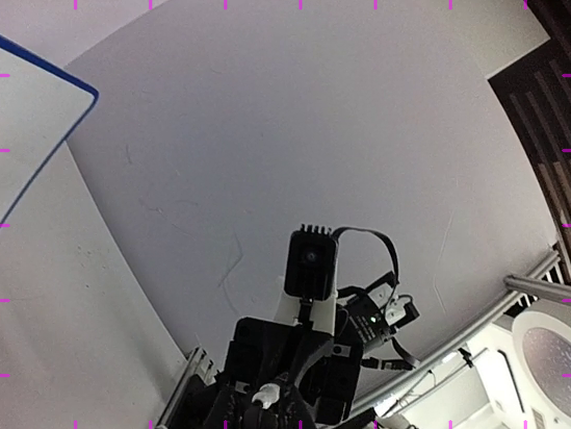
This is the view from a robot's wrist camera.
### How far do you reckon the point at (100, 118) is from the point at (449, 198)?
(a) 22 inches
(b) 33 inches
b

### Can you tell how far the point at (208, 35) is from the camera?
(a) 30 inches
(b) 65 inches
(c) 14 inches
a

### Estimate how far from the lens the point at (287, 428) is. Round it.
3 inches.

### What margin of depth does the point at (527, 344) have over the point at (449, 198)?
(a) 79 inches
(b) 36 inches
a

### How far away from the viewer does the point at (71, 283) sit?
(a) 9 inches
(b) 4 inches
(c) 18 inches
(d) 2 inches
c

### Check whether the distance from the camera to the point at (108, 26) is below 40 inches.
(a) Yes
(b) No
a

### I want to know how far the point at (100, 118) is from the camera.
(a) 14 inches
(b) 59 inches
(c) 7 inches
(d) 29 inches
d

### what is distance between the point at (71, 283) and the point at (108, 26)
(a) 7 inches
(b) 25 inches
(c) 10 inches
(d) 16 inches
b

